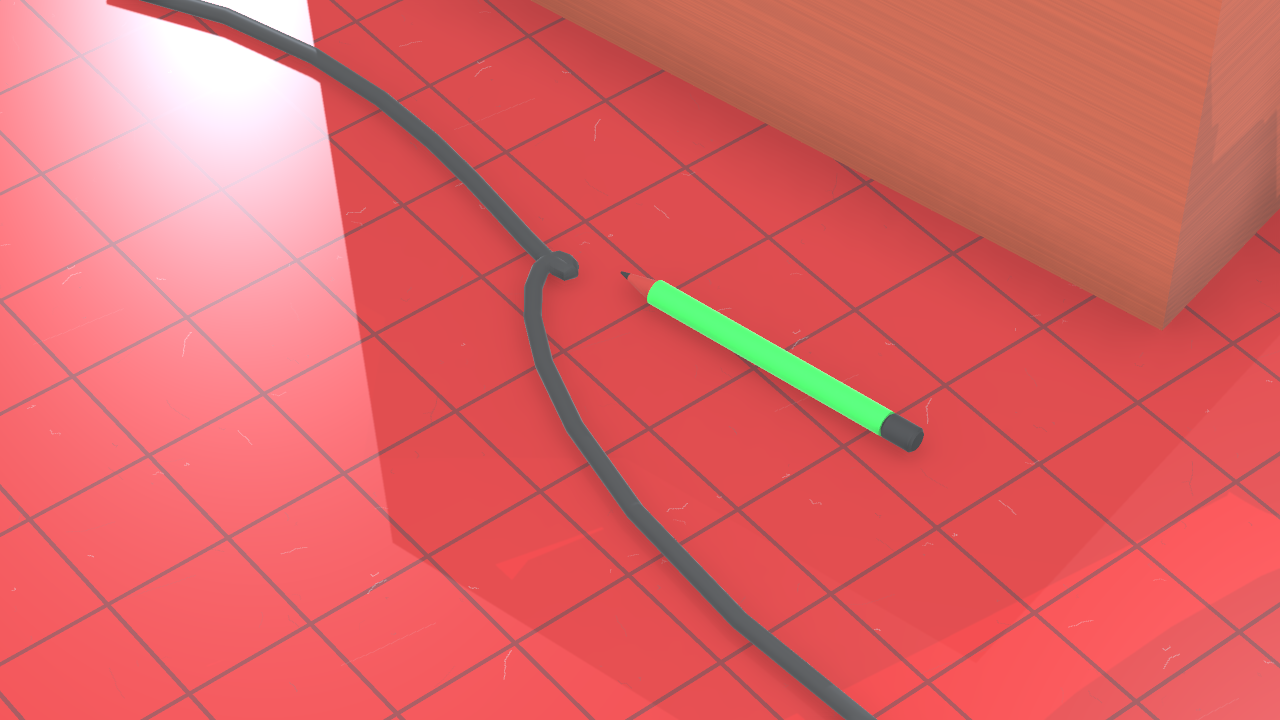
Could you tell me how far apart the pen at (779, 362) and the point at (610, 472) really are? The Euclidean distance from the pen at (779, 362) to the point at (610, 472) measures 2.9 inches.
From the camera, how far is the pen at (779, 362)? The range from the camera to the pen at (779, 362) is 46.3 inches.
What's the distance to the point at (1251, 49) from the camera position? The camera sees the point at (1251, 49) at a depth of 45.0 inches.
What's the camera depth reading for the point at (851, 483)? The image puts the point at (851, 483) at a depth of 45.2 inches.
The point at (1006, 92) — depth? Relative to the camera, the point at (1006, 92) sits at a depth of 46.6 inches.
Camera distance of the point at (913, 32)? Seen from the camera, the point at (913, 32) lies at a depth of 47.1 inches.
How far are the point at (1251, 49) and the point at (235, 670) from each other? The distance of the point at (1251, 49) from the point at (235, 670) is about 15.1 inches.
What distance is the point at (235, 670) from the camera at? The distance between the camera and the point at (235, 670) comes out to 42.8 inches.
